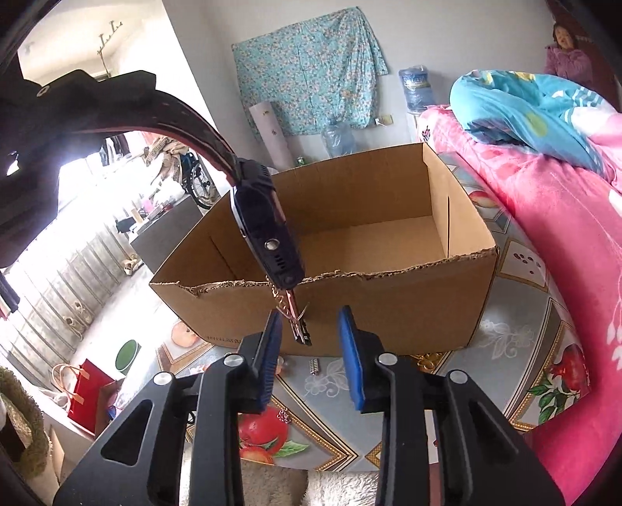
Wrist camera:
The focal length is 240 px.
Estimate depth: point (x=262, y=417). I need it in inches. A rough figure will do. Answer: 7 inches
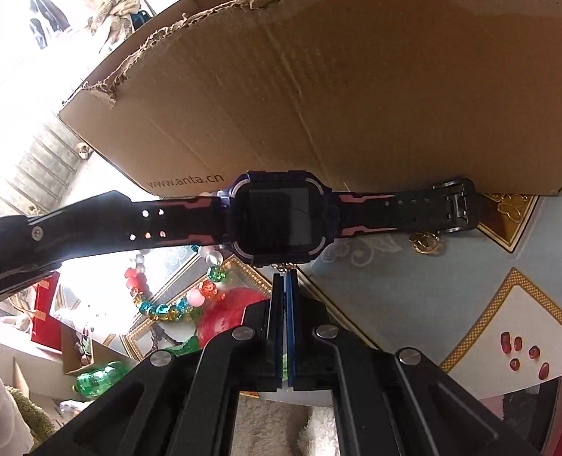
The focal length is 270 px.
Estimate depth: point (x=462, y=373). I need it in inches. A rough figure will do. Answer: 3 inches
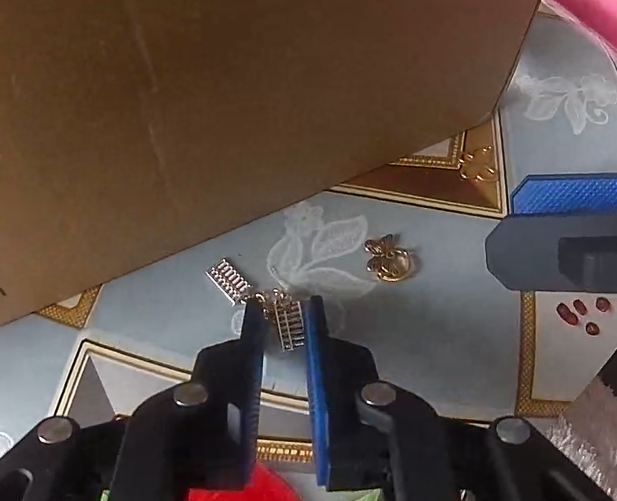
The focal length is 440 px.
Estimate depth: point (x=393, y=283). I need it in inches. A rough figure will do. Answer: 6 inches
